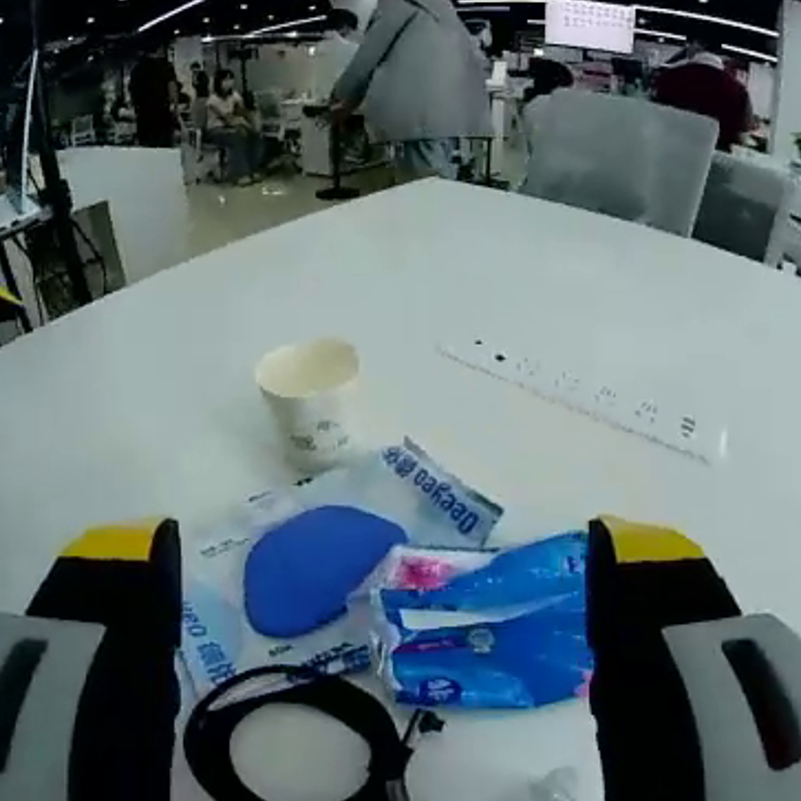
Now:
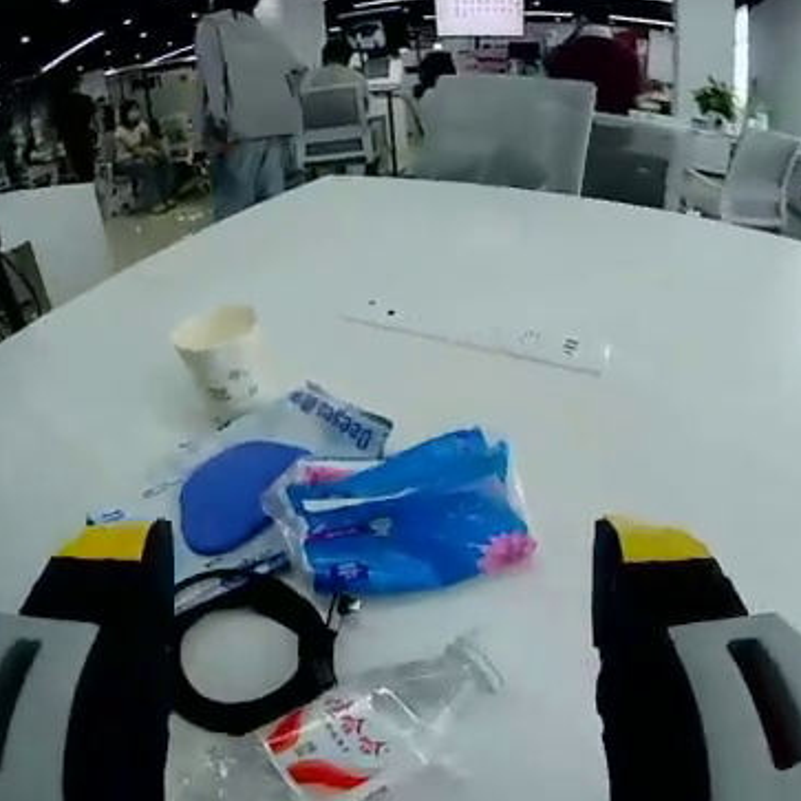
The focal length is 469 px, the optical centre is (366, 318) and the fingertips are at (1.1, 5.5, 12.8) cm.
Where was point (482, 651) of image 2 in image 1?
[569, 794]
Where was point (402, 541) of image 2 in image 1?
[501, 659]
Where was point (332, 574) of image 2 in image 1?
[420, 692]
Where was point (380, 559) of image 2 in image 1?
[473, 675]
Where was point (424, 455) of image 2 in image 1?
[539, 565]
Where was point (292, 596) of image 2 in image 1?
[366, 700]
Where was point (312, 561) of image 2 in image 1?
[398, 673]
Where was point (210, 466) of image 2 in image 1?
[285, 530]
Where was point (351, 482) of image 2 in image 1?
[456, 590]
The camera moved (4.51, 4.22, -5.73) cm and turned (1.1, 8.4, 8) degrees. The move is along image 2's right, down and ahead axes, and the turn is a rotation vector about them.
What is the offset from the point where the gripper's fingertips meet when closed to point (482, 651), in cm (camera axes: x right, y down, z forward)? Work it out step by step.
Same point in image 1: (569, 794)
Lens distortion: too large to triangulate
Depth ≈ 20.3 cm
Right of the camera ≈ 6.3 cm
Down from the camera ≈ 18.3 cm
Offset = (right, down, depth) − fingertips = (6.3, 18.3, 20.3) − (1.1, 5.5, 12.8) = (5.2, 12.8, 7.5) cm
Between the fingers? no
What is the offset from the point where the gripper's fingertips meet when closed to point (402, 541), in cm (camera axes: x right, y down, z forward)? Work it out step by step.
Same point in image 1: (501, 659)
Lens distortion: too large to triangulate
Depth ≈ 24.8 cm
Right of the camera ≈ 2.1 cm
Down from the camera ≈ 12.9 cm
Offset = (right, down, depth) − fingertips = (2.1, 12.9, 24.8) − (1.1, 5.5, 12.8) = (1.0, 7.4, 12.0) cm
Between the fingers? no
